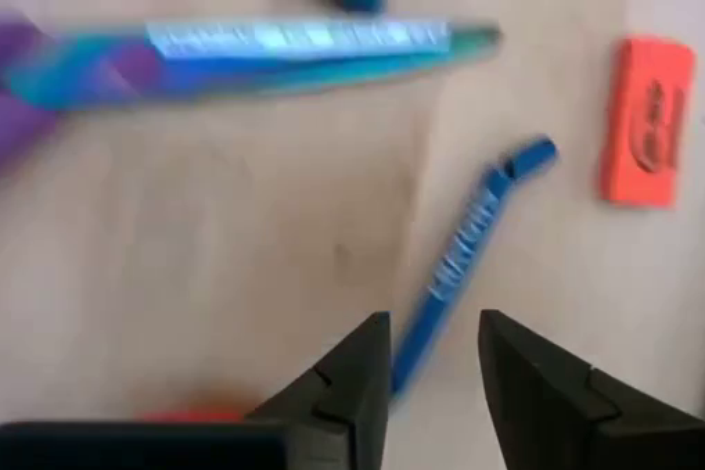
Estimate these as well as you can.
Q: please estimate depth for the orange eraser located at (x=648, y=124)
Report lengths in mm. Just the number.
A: 126
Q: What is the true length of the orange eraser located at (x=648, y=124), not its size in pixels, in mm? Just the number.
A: 48
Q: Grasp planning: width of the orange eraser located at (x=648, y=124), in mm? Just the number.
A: 22
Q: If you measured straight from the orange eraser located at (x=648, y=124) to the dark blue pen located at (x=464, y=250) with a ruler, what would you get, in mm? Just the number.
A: 64
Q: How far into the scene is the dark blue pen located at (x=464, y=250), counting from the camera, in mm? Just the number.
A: 125
